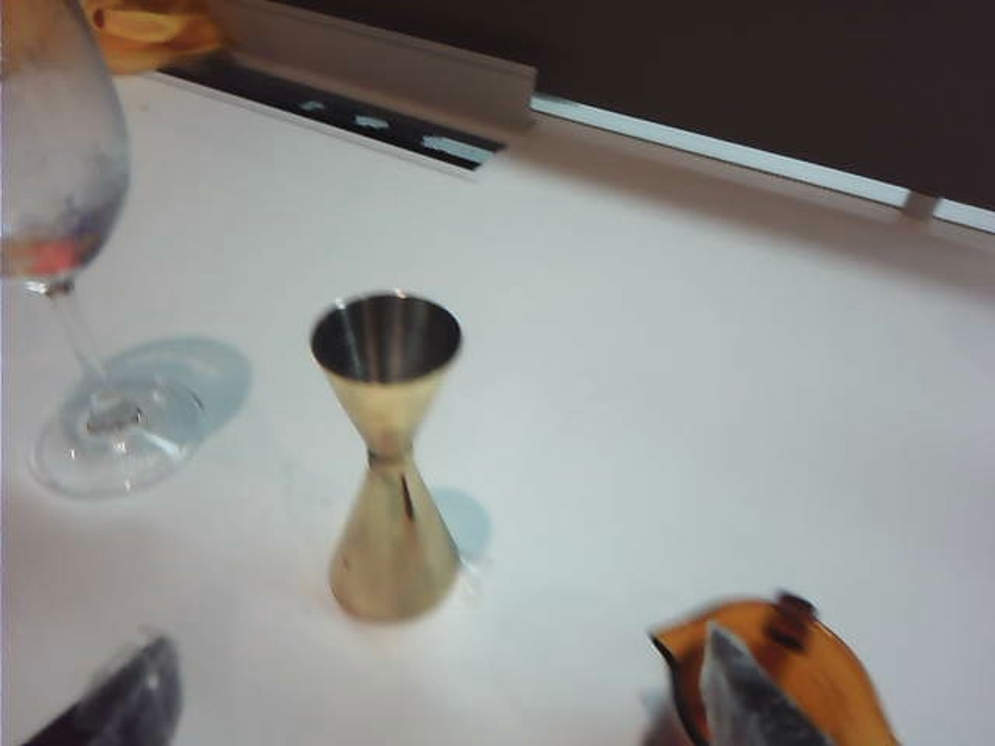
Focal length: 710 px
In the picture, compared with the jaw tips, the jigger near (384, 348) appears higher.
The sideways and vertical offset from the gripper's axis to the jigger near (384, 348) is 2.9 cm left and 2.1 cm down.
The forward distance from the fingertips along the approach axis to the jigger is 11.6 cm.
